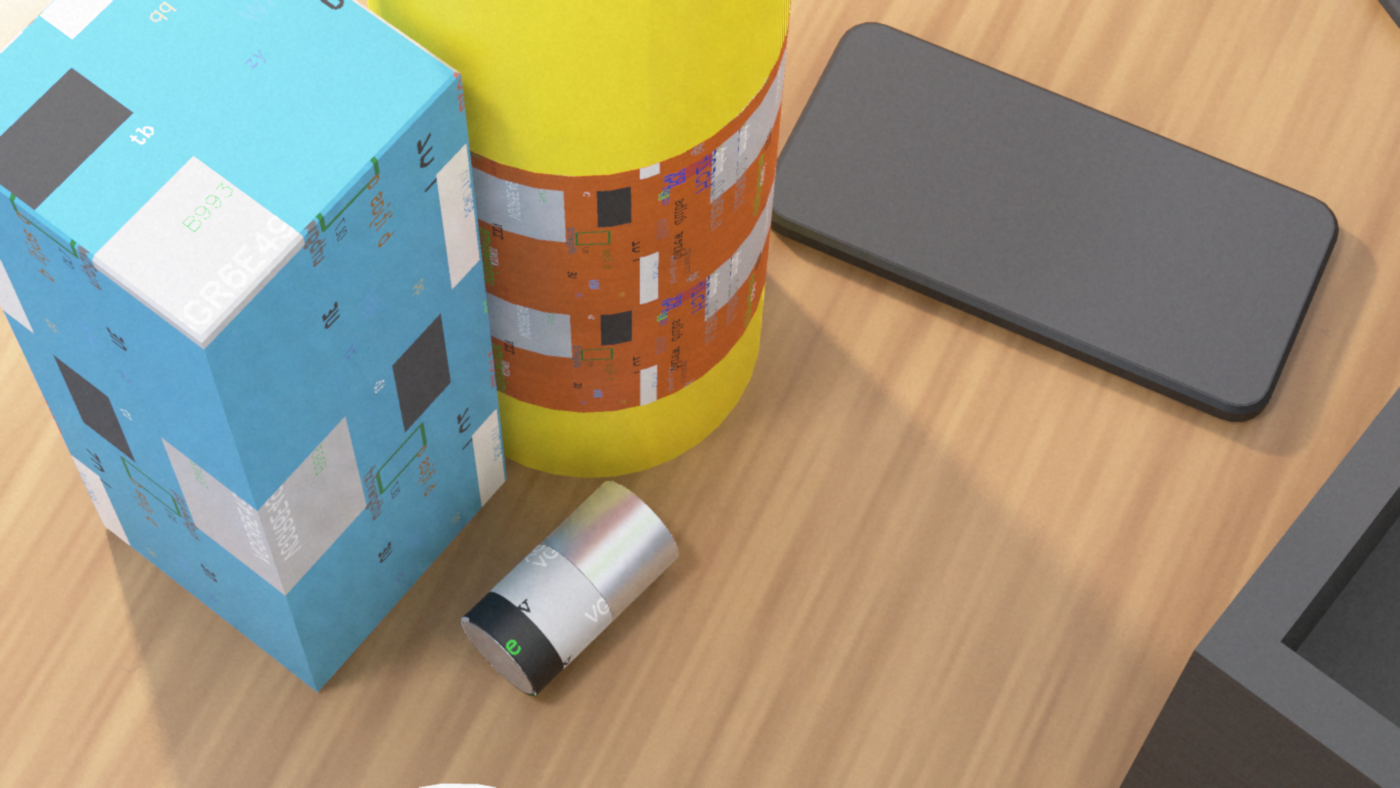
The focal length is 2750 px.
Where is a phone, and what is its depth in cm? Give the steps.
Pixel: (1053, 220)
Opposite edges: (801, 113), (1302, 322)
Span in the image = √((1302 − 801)² + (322 − 113)²) = 543 px
Actual span ≈ 14.2 cm
Distance = focal length × actual span ÷ span in the image = 2750 × 14.2 ÷ 543 = 71.9 cm
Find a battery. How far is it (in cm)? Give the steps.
Pixel: (570, 587)
Opposite edges: (490, 664), (650, 509)
Span in the image = √((650 − 490)² + (664 − 509)²) = 223 px
Actual span ≈ 5.4 cm
Distance = focal length × actual span ÷ span in the image = 2750 × 5.4 ÷ 223 = 66.6 cm
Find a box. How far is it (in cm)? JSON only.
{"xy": [254, 299], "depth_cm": 50.1}
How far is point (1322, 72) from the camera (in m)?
0.750
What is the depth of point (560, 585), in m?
0.655
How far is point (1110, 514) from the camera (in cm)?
69.4
